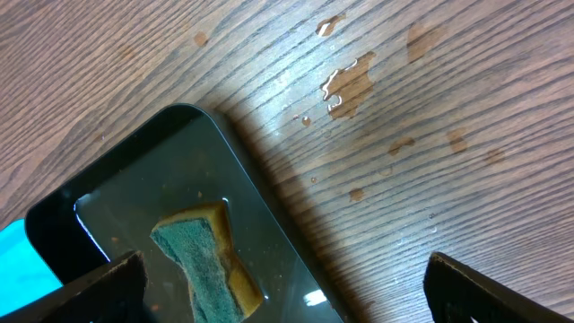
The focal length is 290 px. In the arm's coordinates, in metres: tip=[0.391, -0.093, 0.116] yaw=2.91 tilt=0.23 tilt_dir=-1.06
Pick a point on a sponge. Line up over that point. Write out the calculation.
Sponge: at (192, 233)
Going straight down, the gripper lands at: (312, 166)
Gap right in the picture ≈ -0.084 m
Gap up in the picture ≈ -0.049 m
Picture right, in the arm's axes = (cos(yaw), sin(yaw)) = (cos(2.91), sin(2.91)) = (-0.973, 0.230)
Picture up, in the arm's axes = (-sin(yaw), cos(yaw)) = (-0.230, -0.973)
Move = gap right × picture right + gap up × picture up = -0.084 × (-0.973, 0.230) + (-0.049) × (-0.230, -0.973) = (0.093, 0.028) m
Target = tip + move = (0.391, -0.093) + (0.093, 0.028) = (0.484, -0.065) m
Length of the move = √(0.093² + 0.028²) = 0.097 m
Lined up already (within 0.02 m)? 0.097 ≥ 0.02, so no
